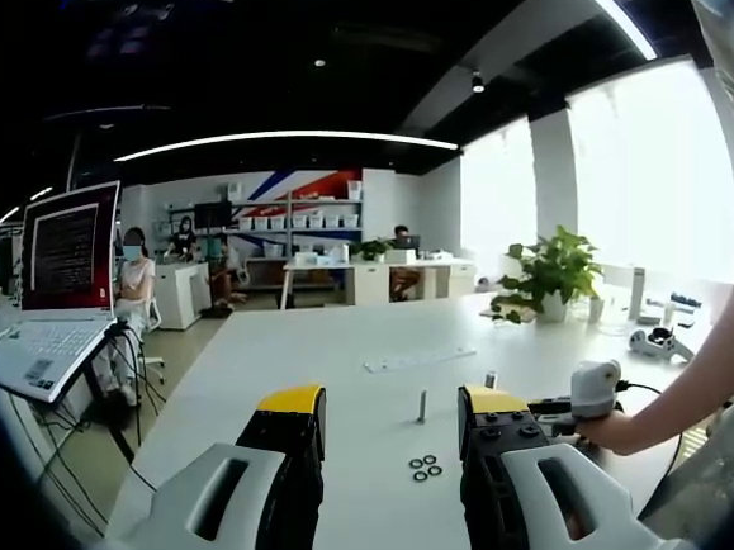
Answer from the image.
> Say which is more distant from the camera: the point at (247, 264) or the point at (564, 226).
My answer is the point at (247, 264).
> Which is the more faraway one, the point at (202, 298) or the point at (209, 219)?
It's the point at (209, 219).
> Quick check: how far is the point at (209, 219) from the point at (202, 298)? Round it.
Roughly 1.5 m in a straight line.
